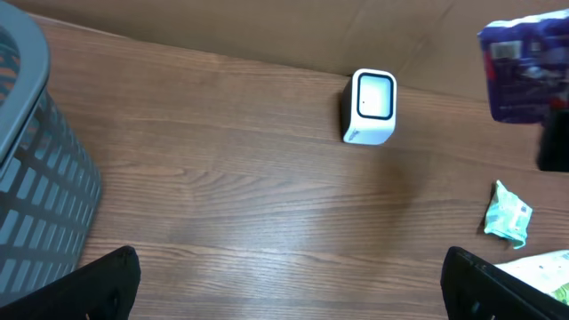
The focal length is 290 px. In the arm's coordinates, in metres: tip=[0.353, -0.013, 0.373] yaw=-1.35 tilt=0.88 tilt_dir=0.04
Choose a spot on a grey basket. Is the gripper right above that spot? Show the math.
Grey basket: at (50, 176)
Spot straight below the gripper: (229, 278)
Gap right in the image ≈ -0.192 m
Gap up in the image ≈ 0.089 m
Image right, in the arm's axes = (cos(yaw), sin(yaw)) = (cos(-1.35), sin(-1.35)) = (0.219, -0.976)
Image up, in the arm's axes = (-sin(yaw), cos(yaw)) = (0.976, 0.219)
Move = gap right × image right + gap up × image up = -0.192 × (0.219, -0.976) + 0.089 × (0.976, 0.219) = (0.045, 0.207) m
Target = tip + move = (0.353, -0.013) + (0.045, 0.207) = (0.398, 0.194) m
Length of the move = √(0.045² + 0.207²) = 0.212 m
Lined up (within 0.02 m)? 0.212 ≥ 0.02, so no
